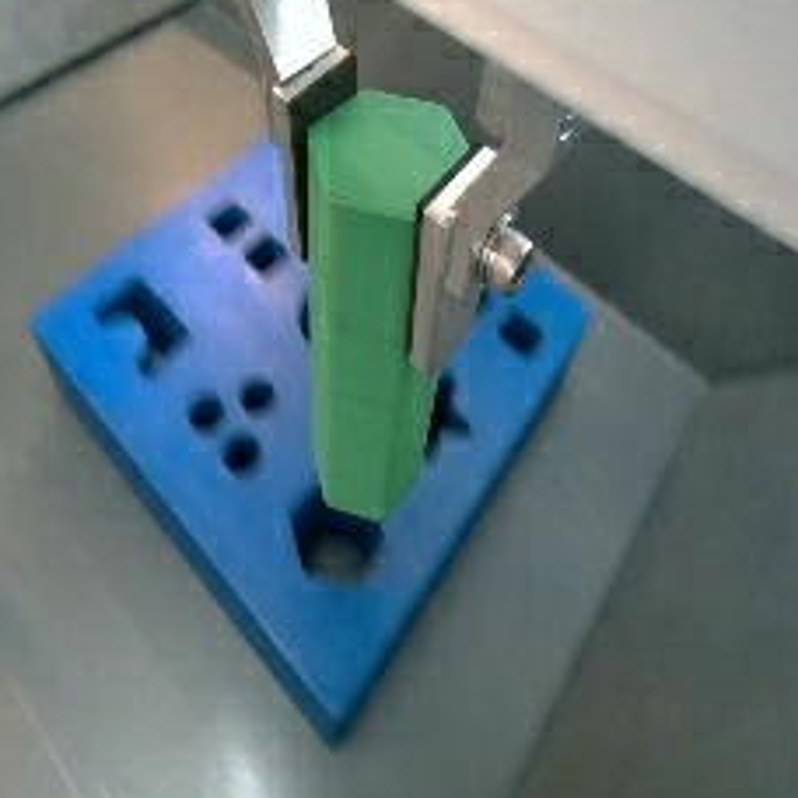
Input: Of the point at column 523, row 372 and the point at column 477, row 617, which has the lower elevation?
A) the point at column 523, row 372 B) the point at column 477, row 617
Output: B) the point at column 477, row 617
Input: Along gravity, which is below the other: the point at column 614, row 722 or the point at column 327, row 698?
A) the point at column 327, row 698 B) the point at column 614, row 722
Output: B) the point at column 614, row 722
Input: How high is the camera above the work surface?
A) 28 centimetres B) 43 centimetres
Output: A) 28 centimetres
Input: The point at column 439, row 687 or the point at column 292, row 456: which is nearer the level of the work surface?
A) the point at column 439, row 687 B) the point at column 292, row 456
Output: A) the point at column 439, row 687
